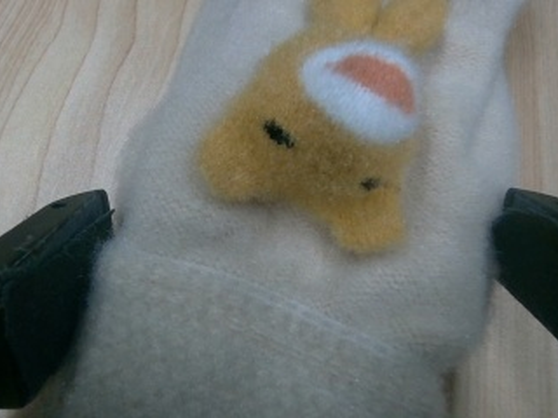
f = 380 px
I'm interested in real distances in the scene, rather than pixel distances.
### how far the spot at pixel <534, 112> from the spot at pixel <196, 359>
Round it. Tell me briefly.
14 cm

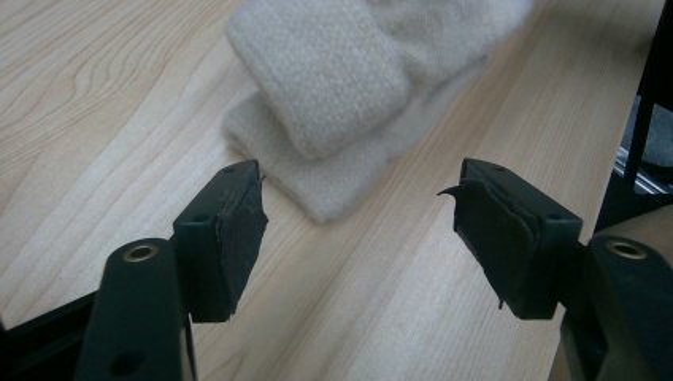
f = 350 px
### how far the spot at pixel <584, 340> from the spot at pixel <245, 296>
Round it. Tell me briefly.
13 cm

